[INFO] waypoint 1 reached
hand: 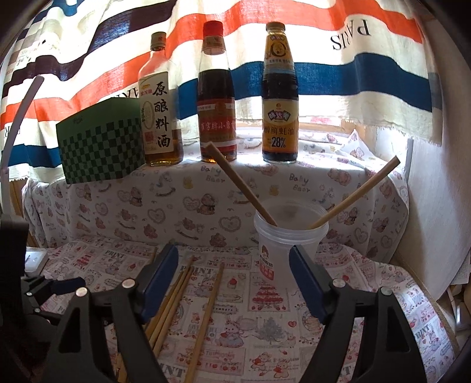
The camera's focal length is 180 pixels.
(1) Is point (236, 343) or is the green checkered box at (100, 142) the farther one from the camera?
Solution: the green checkered box at (100, 142)
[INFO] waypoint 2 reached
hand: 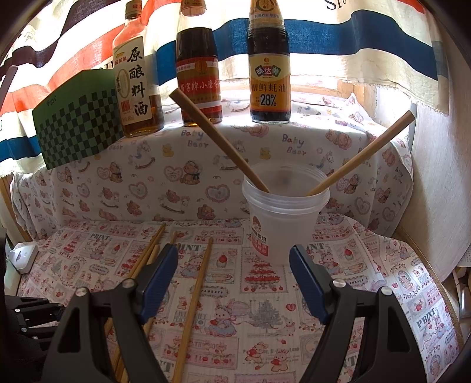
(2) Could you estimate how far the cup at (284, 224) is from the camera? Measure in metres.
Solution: 0.169 meters
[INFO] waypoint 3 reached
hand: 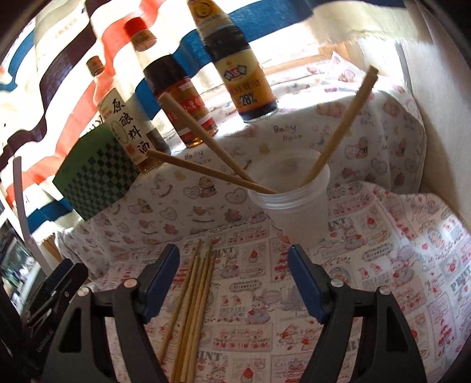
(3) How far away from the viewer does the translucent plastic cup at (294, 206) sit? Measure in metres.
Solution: 0.166 meters
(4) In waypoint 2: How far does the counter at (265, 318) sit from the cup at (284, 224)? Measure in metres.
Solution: 0.100 meters
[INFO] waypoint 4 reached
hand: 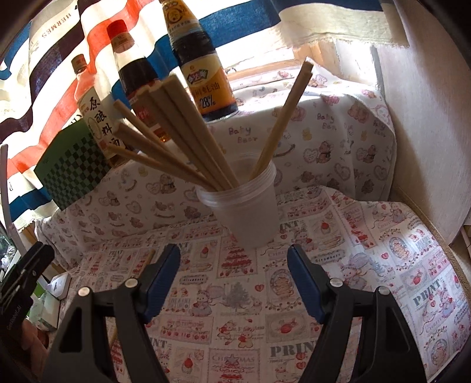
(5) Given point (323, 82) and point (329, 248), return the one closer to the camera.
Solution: point (329, 248)
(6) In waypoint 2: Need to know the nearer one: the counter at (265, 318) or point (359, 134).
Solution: the counter at (265, 318)
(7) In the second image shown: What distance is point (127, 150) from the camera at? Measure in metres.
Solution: 0.226 meters
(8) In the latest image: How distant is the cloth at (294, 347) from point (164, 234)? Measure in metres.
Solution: 0.290 meters
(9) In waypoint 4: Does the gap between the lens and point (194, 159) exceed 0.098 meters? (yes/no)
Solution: yes
